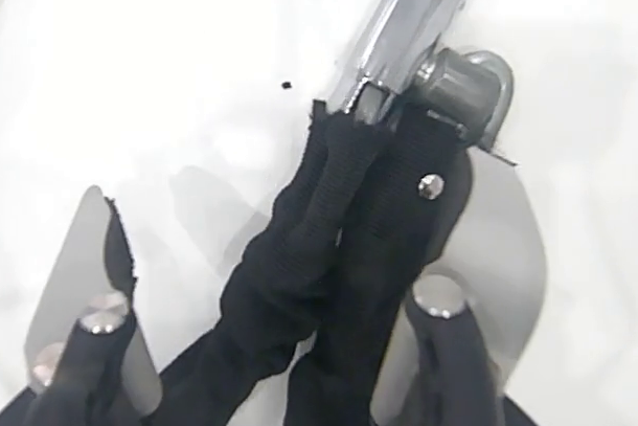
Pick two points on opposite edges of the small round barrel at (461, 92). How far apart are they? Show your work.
Real size ≈ 1.9 cm
Opposite edges: (449, 120), (480, 51)
Apparent size = √((480 - 449)² + (120 - 51)²) = 76 px
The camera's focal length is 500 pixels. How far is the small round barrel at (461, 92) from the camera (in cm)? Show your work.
Distance = focal length × real size / apparent size = 500 × 1.9 / 76 = 12.5 cm
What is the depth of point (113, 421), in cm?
7.6
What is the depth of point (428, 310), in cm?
8.1
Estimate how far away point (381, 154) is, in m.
0.118
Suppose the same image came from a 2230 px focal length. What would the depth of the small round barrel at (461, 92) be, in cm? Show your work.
Distance = focal length × real size / apparent size = 2230 × 1.9 / 76 = 55.8 cm
